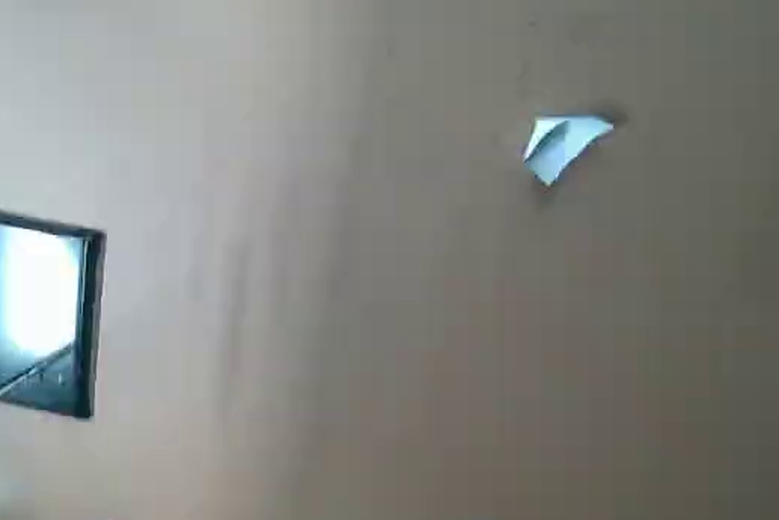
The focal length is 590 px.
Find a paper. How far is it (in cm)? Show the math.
Pixel: (559, 137)
Edges: (544, 117), (577, 154)
Size in pixels = √((577 − 544)² + (154 − 117)²) = 50 px
Actual size ≈ 4.5 cm
Depth = focal length × actual size ÷ size in pixels = 590 × 4.5 ÷ 50 = 53.1 cm
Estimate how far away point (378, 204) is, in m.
0.542
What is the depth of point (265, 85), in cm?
51.8
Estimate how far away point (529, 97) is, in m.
0.504
